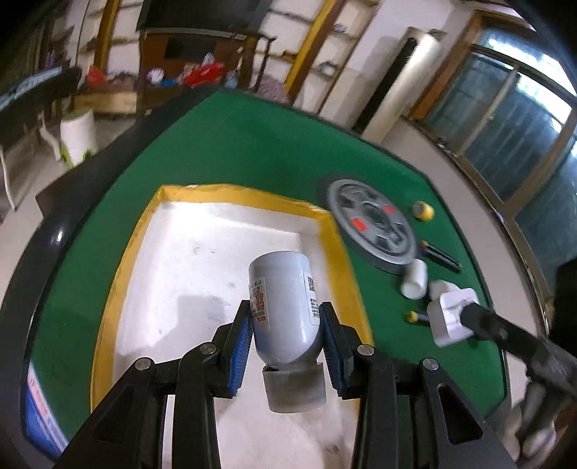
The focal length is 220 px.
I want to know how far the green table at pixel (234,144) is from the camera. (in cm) I'd estimate 33.6 cm.
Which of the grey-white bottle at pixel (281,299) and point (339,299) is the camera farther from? It would be point (339,299).
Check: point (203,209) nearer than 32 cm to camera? yes
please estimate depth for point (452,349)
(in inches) 9.8 in from the camera.
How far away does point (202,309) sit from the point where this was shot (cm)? I'd say 16.4 cm.
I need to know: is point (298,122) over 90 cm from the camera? no
